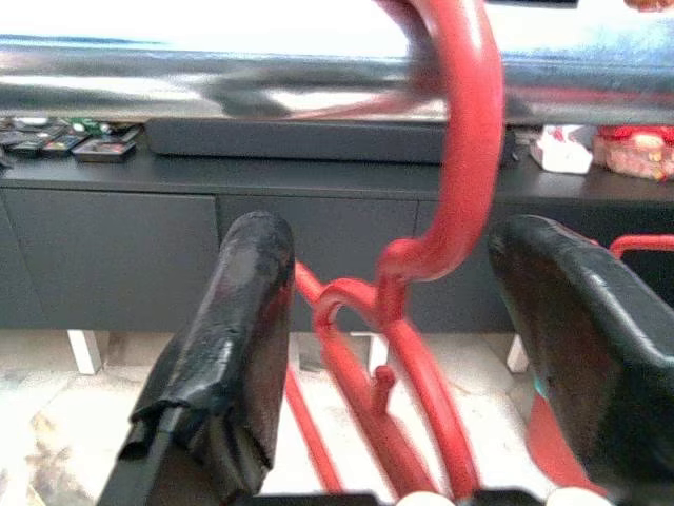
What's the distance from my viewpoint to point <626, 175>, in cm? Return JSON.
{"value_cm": 98.5}

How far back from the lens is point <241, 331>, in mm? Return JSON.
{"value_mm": 62}

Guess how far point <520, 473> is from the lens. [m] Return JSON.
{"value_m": 0.906}

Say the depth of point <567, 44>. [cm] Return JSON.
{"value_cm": 9.2}

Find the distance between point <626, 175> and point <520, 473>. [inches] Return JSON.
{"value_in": 28.2}

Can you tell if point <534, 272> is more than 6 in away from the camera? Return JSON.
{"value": false}

